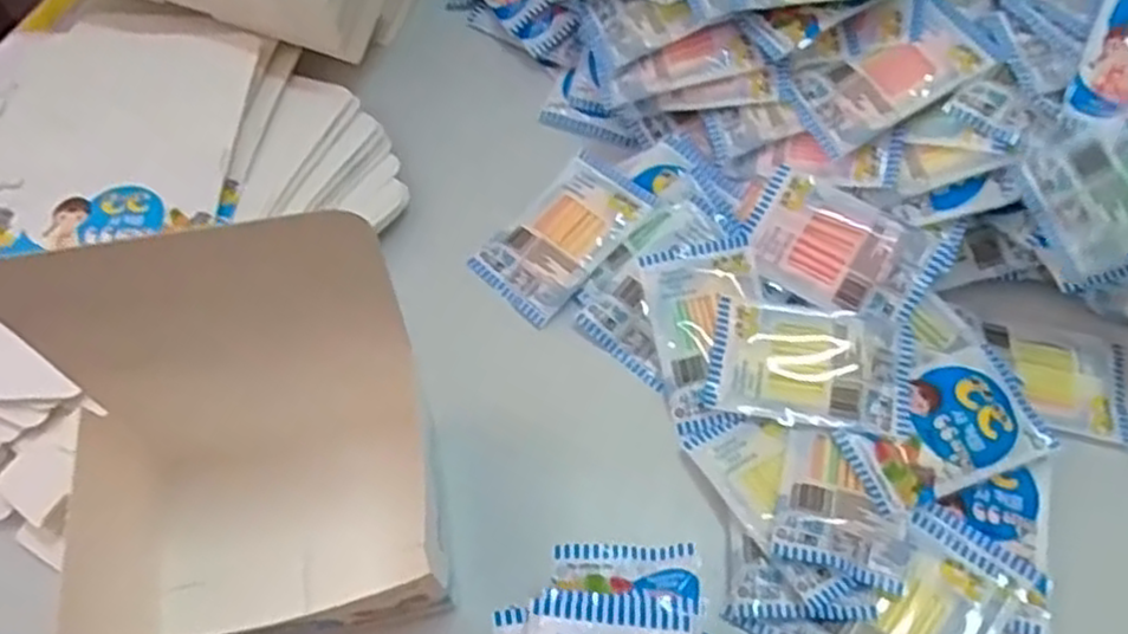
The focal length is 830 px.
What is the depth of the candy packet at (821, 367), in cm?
44.0
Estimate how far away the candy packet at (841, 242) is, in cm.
46.3
